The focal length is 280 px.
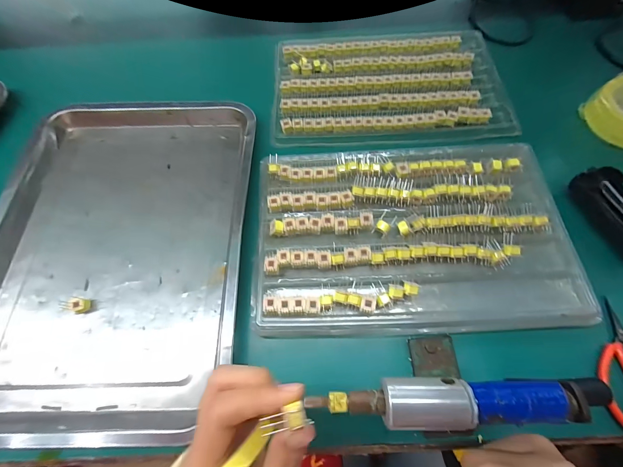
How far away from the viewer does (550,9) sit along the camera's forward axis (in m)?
0.467

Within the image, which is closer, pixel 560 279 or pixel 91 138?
pixel 560 279

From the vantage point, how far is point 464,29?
466 millimetres

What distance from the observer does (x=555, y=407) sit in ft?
0.483

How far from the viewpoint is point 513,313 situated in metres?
0.284

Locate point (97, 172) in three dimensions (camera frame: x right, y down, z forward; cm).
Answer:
(-27.8, -8.0, 37.0)

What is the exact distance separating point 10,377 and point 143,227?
18.4cm

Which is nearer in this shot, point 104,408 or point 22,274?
point 104,408

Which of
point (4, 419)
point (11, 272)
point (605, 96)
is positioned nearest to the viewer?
point (4, 419)

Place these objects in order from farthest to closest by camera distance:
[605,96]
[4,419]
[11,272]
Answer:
[605,96] > [11,272] > [4,419]

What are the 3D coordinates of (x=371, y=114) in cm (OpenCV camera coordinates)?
(7.8, -15.4, 37.0)

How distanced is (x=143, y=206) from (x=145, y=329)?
0.151m

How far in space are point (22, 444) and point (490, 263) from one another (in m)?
0.440

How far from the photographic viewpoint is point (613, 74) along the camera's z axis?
378 mm

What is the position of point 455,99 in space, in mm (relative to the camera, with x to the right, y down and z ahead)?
(196, -182, 386)

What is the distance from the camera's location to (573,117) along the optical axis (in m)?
0.384

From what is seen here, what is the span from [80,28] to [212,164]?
435 mm

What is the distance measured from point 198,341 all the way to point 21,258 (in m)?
0.235

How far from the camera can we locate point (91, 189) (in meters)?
0.360

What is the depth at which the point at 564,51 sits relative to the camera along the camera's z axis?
42.8 cm

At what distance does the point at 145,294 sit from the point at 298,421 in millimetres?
235

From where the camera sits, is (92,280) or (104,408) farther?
(92,280)

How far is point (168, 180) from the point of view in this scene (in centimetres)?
36.8
